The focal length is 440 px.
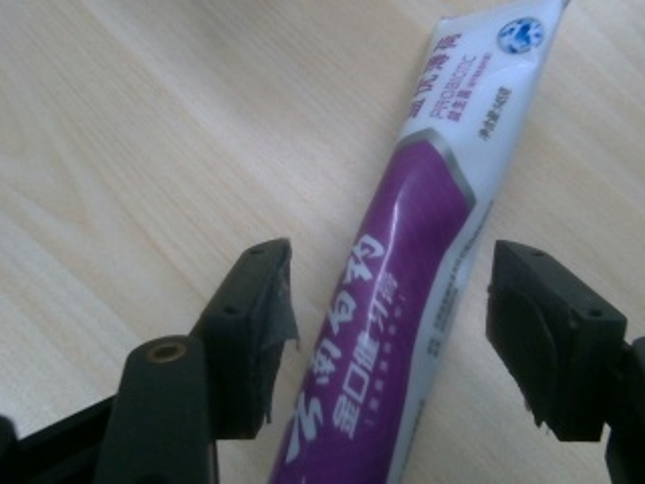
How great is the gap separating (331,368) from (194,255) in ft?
0.20

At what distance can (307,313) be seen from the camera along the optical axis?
0.432 ft

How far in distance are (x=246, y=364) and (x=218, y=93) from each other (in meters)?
0.11

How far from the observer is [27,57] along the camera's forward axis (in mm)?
151

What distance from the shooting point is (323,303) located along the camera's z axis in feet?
0.43

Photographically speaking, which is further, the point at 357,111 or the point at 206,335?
the point at 357,111

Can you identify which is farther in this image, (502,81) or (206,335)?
(502,81)

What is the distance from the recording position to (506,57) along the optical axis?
0.12 metres

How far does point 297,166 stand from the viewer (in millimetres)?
143

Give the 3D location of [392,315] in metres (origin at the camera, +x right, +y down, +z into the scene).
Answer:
(0.016, 0.017, 0.099)

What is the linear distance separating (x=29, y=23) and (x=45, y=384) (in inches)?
4.68

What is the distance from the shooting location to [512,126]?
0.12 metres

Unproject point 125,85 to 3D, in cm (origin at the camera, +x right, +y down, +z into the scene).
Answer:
(-6.5, -5.2, 14.9)

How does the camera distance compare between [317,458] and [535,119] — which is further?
[535,119]

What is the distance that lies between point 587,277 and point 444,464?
0.07 metres

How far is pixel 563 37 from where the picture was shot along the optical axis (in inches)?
6.18

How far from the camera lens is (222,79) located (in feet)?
0.49
